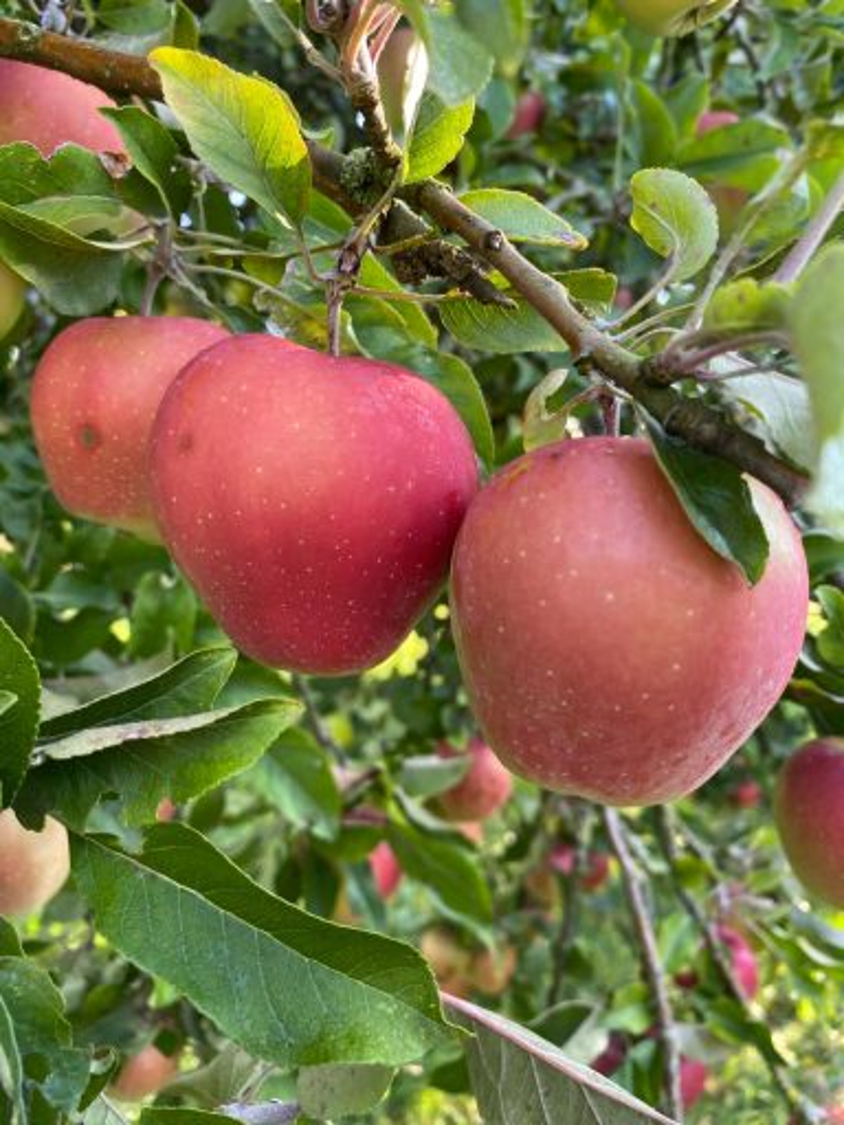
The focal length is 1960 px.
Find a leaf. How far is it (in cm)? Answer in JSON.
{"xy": [258, 956], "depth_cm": 43.0}
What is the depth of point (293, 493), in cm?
42.4
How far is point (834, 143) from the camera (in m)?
0.381
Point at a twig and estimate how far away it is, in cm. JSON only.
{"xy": [649, 961], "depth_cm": 77.3}
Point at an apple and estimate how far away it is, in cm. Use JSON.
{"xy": [618, 622], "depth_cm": 39.5}
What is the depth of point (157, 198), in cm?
50.5
